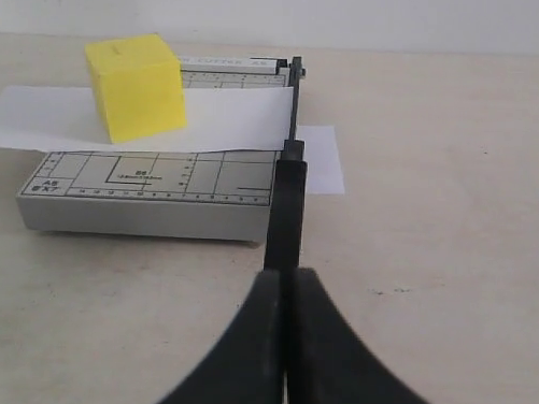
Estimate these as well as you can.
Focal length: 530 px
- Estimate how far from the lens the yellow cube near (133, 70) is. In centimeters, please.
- The depth is 39.4 cm.
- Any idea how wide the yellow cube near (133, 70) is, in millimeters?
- Somewhere near 67 mm.
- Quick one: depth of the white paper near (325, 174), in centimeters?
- Around 45.2 cm.
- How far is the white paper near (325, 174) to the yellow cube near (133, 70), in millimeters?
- Looks like 175 mm.
